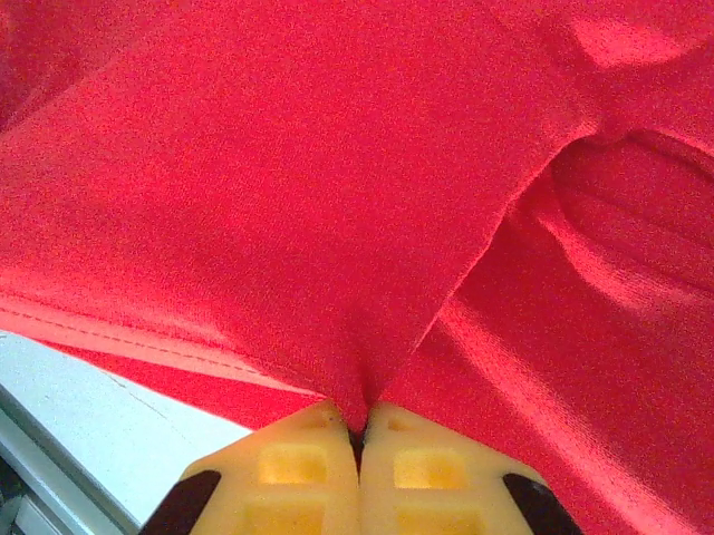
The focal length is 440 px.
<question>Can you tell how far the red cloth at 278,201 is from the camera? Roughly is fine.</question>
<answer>11 centimetres.</answer>
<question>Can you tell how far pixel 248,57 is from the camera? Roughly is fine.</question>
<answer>11 centimetres.</answer>
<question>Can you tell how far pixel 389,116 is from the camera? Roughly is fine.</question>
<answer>11 centimetres.</answer>
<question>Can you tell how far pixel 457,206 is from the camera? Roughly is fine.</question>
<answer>11 centimetres.</answer>
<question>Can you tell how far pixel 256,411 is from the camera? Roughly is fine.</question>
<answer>14 centimetres.</answer>
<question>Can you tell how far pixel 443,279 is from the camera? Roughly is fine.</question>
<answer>11 centimetres.</answer>
